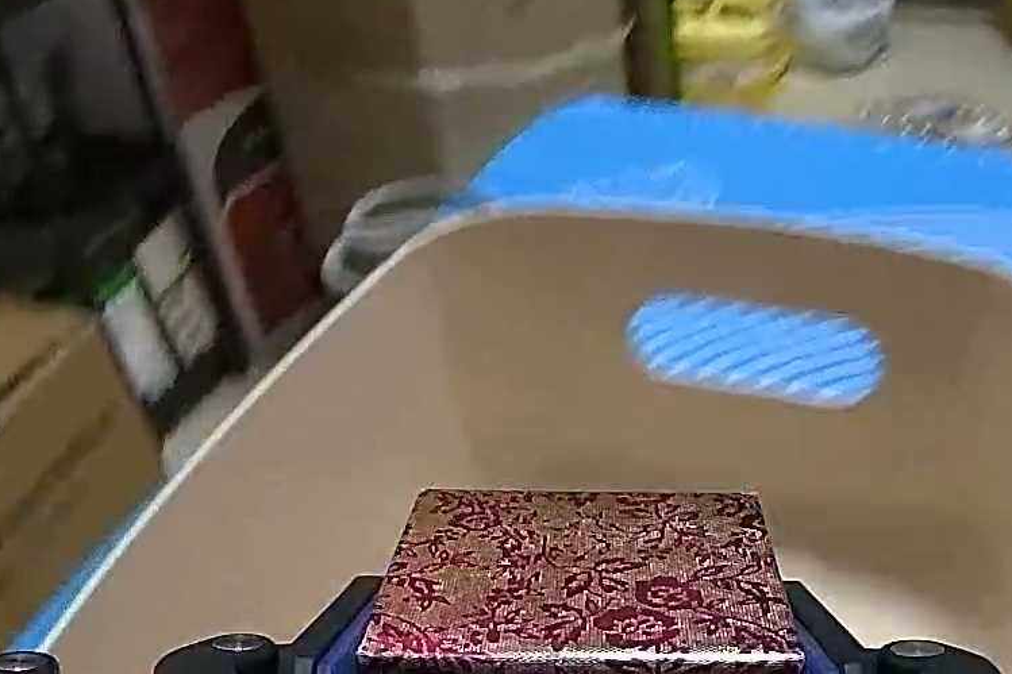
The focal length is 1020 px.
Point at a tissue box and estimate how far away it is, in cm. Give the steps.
Position in the image: (577, 663)
Edges: (361, 666), (800, 672)
Apparent span = sqrt((800 - 361)^2 + (672 - 666)^2) = 439 px
Real span ≈ 4.8 cm
Depth = focal length * real span / apparent span = 1020 * 4.8 / 439 = 11.2 cm
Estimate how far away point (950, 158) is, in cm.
54.5
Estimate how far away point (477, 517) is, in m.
0.133
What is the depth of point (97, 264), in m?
1.015
